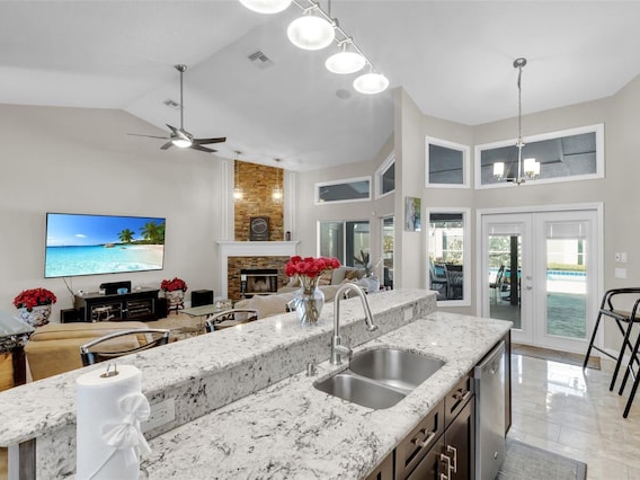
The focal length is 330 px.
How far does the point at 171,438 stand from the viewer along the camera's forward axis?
1012 millimetres

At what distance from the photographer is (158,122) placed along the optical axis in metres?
6.54

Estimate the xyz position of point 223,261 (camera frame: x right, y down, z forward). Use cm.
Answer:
(-224, 52, 776)

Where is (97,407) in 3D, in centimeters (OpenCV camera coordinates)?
(-47, 36, 72)

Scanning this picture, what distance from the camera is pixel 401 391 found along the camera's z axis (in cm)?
141

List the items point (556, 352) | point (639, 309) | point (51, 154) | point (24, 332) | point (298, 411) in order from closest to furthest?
point (298, 411) → point (24, 332) → point (639, 309) → point (556, 352) → point (51, 154)

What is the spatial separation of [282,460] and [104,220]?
631 centimetres

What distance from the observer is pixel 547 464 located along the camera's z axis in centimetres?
212

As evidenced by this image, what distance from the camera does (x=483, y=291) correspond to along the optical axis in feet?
15.5

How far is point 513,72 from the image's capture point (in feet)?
11.5

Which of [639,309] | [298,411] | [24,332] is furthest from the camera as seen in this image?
[639,309]

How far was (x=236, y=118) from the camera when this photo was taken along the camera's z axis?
5.71 metres

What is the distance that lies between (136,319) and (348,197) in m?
4.86

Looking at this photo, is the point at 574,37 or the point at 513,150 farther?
the point at 513,150

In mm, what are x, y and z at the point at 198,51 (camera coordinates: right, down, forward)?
(-1466, -2299, 4044)

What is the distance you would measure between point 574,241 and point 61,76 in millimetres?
7050

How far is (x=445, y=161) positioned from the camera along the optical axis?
4.80 metres

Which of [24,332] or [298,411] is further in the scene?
[24,332]

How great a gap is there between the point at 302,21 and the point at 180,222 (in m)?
6.16

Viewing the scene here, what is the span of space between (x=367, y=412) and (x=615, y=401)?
3.16m

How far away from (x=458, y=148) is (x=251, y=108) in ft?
10.8

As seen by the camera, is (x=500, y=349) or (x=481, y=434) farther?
(x=500, y=349)

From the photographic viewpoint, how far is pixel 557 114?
422cm
